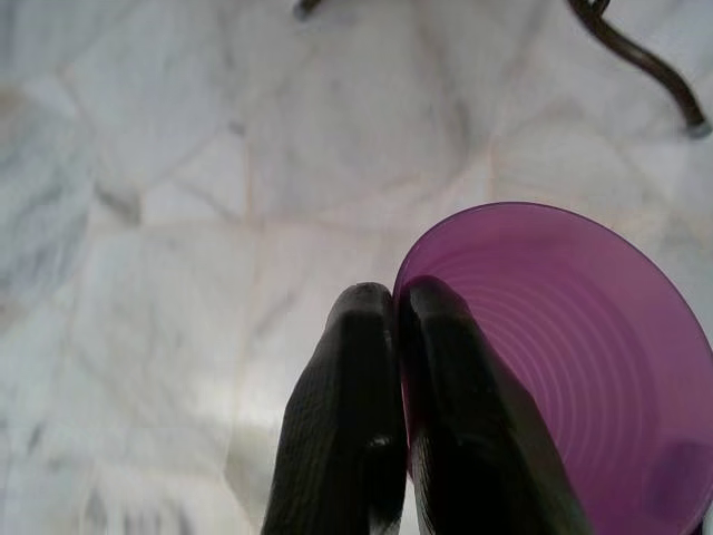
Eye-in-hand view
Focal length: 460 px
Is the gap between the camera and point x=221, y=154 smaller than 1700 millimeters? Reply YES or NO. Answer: YES
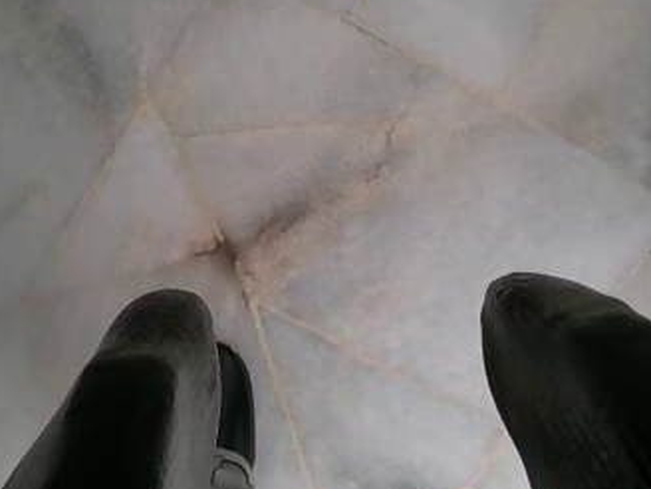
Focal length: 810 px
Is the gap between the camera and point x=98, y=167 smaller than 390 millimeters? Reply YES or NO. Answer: NO
